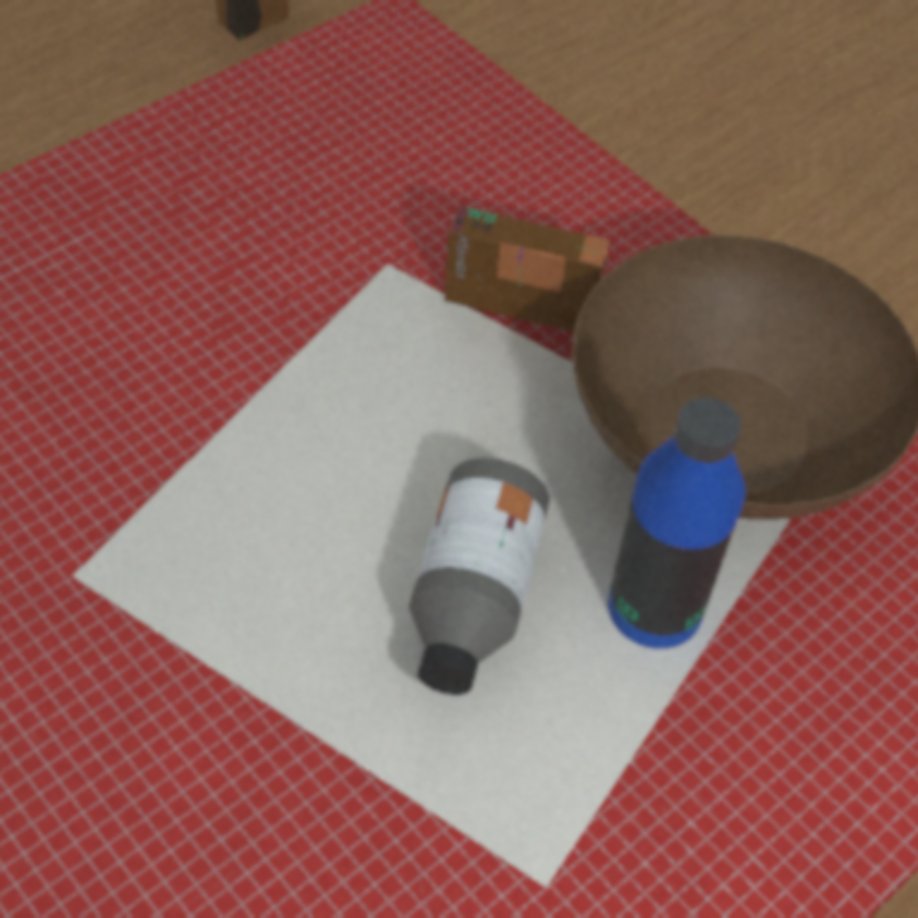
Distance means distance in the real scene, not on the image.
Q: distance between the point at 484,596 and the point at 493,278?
253 millimeters
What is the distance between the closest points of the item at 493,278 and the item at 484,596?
157 millimeters
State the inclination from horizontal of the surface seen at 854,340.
53 deg
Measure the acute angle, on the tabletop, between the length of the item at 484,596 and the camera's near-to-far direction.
10 deg
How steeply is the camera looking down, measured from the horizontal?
53 deg
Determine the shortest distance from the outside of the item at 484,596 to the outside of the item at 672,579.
44 millimeters
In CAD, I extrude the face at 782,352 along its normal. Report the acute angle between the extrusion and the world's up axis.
37 deg
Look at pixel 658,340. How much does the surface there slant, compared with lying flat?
39 deg
